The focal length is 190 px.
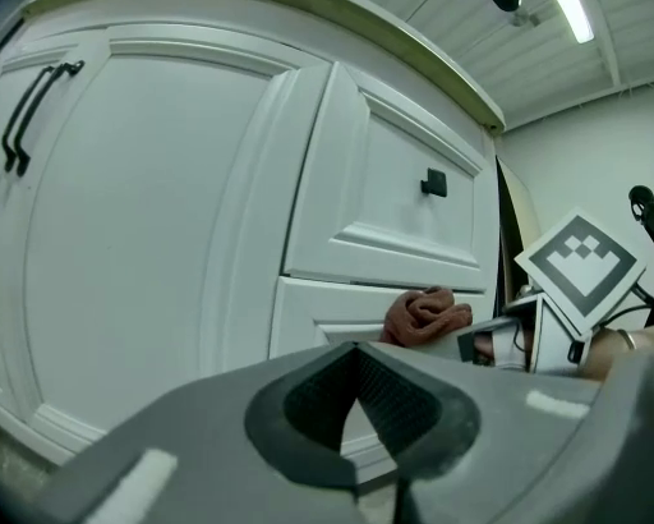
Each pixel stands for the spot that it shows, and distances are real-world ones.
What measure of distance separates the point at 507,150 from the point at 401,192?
3.13 m

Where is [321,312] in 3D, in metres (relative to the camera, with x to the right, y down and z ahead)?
(-0.005, 0.040, 0.152)

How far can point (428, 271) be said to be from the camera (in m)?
0.19

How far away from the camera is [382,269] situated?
0.17 m

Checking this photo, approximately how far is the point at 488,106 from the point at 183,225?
0.47 meters

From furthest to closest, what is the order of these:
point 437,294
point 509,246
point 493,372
point 509,246
point 437,294
point 493,372

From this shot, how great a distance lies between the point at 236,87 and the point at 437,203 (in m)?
0.24

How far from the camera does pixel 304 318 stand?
0.15 metres

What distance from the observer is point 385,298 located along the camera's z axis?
0.564 feet

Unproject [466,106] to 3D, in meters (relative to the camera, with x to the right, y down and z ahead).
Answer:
(0.242, -0.275, 0.225)

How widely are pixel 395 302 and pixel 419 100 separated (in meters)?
0.27

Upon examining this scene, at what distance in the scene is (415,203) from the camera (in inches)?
7.51

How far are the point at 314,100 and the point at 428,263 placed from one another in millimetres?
202

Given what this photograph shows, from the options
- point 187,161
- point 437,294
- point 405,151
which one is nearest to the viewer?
point 187,161

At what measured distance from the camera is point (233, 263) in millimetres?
132

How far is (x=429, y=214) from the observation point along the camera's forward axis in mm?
199

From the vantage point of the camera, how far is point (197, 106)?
11.8cm

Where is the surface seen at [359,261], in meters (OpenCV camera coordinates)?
(0.028, 0.000, 0.162)

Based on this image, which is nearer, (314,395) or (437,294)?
(314,395)

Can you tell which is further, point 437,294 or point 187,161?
point 437,294

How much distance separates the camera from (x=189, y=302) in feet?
0.41

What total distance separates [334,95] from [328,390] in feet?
0.76

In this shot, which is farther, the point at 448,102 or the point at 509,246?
the point at 509,246
